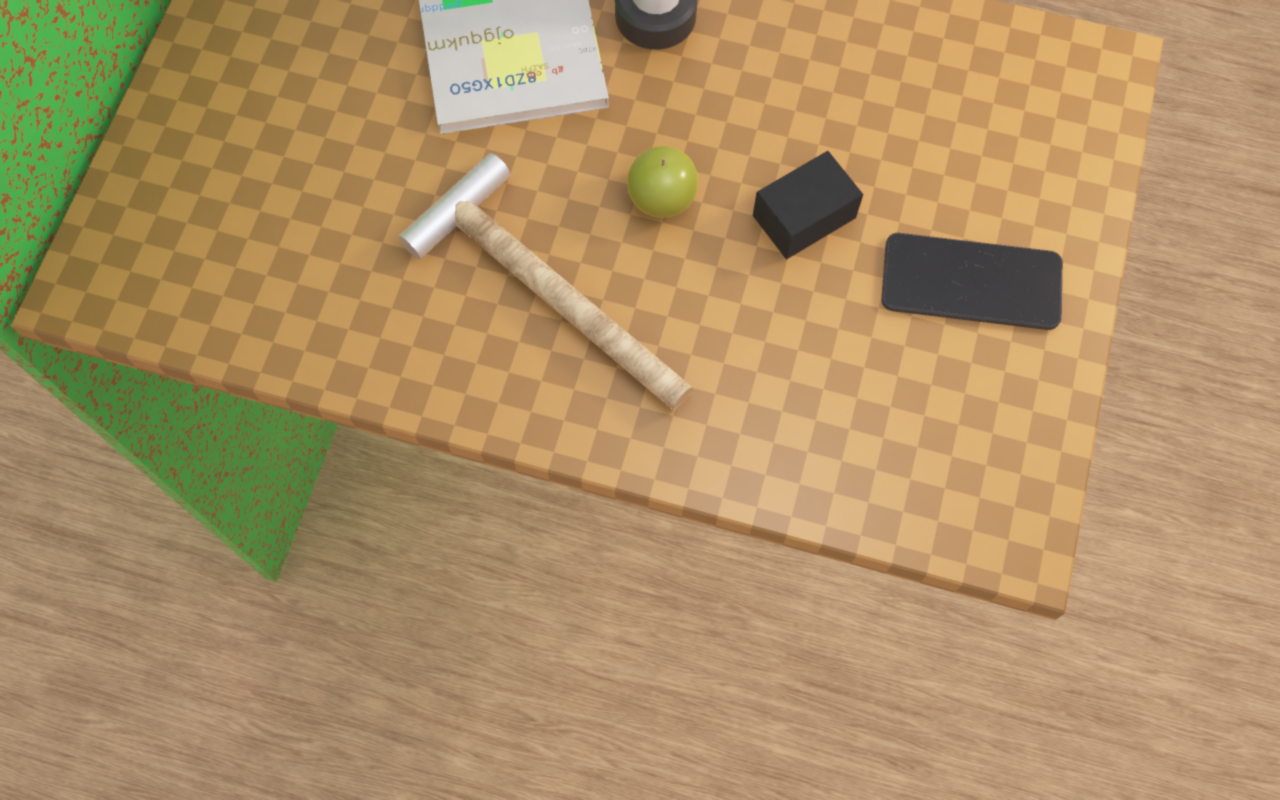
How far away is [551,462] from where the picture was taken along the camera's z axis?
1081mm

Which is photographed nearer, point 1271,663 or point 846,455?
point 846,455

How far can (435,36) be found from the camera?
47.59 inches

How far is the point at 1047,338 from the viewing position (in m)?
1.120

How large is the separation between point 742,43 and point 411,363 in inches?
16.92

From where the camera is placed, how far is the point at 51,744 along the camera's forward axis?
1910 millimetres

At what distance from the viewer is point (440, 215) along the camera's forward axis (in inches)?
44.56

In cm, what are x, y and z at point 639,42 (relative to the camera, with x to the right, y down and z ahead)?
(0.0, -32.8, 121.3)

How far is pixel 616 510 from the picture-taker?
2035 millimetres

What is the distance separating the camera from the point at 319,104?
47.30 inches

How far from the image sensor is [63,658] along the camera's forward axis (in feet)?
6.410

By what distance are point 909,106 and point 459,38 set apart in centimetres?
41.4

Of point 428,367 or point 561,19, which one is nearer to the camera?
point 428,367

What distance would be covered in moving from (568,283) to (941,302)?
0.317 meters

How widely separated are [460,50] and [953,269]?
0.483 meters

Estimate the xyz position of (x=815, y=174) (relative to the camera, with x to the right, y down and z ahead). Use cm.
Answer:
(14.9, -19.2, 112.7)

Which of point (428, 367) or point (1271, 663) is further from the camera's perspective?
point (1271, 663)
